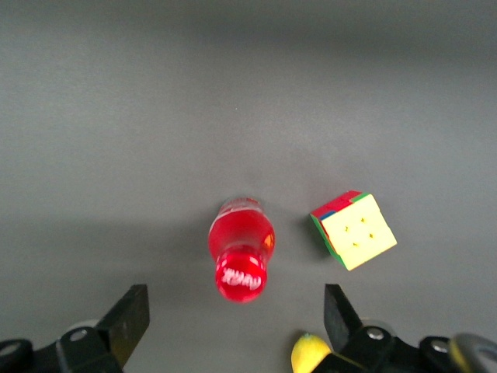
[request] How much should the hand move in the plane at right angles to the fingers to point right at the bottle located at [241, 253]?
[reply] Right by 0.004 meters, then up by 0.017 meters.
[request] my fingertips and the cube located at [352, 231], less than 0.2 meters apart? Answer yes or no.
[reply] Yes.
[request] Along the approach axis, how far is the bottle located at [241, 253] ahead of the jaws?
[reply] 0.007 meters.
